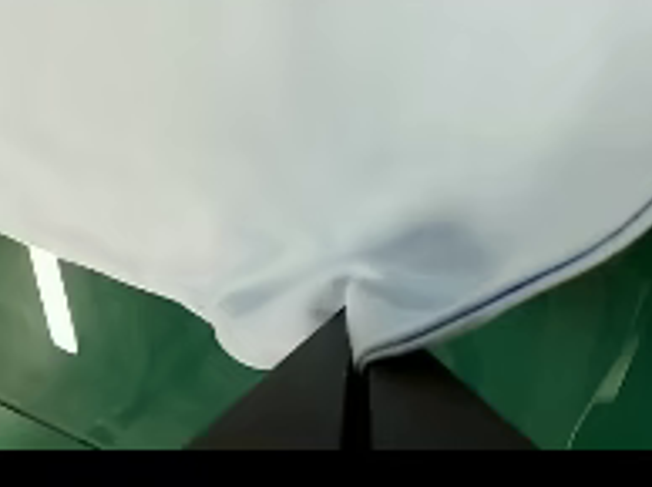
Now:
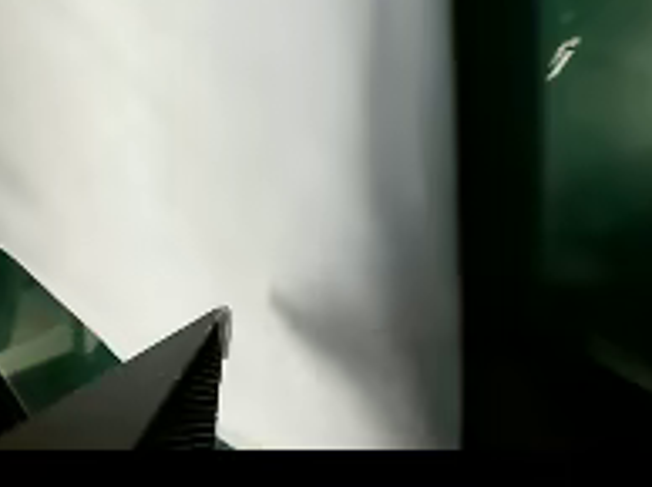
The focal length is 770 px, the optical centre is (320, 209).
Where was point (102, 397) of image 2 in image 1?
on the gripper
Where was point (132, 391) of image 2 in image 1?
on the gripper
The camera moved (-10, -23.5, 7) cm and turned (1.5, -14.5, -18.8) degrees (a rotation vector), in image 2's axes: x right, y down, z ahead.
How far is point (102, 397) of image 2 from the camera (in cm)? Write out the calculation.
In image 1: it moves with the camera, so can't triangulate
Depth by eye ≈ 11.8 cm
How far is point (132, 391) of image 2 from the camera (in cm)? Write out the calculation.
In image 1: it moves with the camera, so can't triangulate
Depth by eye ≈ 12.1 cm
